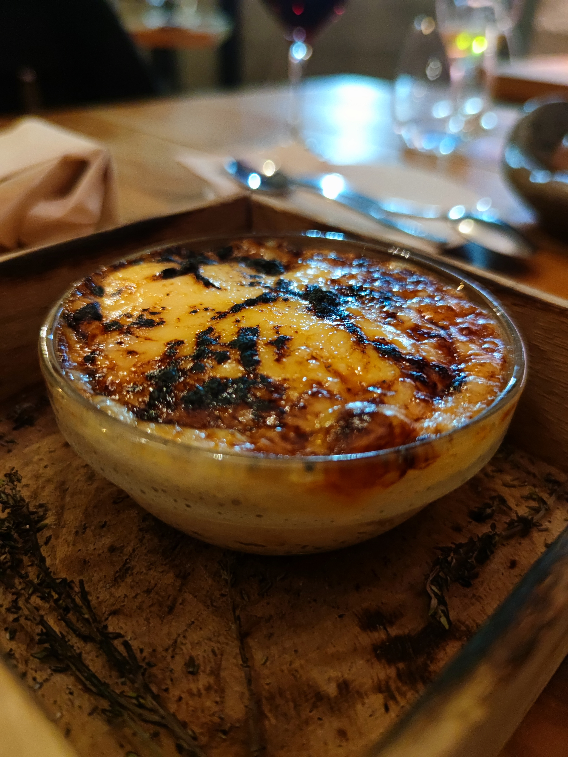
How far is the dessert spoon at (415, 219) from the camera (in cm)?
32.9
